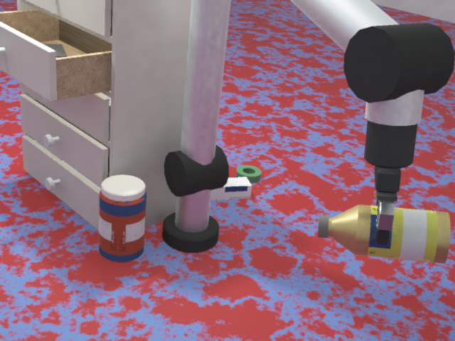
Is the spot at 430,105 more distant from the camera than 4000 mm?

no

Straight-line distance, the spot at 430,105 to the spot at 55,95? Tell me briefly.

Best guess: 1564 mm.

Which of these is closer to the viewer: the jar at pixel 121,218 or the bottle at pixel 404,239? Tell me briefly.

The bottle is closer.

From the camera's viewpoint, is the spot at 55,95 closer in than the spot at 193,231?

yes

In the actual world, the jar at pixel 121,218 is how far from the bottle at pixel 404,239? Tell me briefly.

Estimated: 537 mm.

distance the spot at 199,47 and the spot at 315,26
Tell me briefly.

That's roughly 2231 mm.

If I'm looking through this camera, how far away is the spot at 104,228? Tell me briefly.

Its depth is about 1136 mm.

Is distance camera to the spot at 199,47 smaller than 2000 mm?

yes

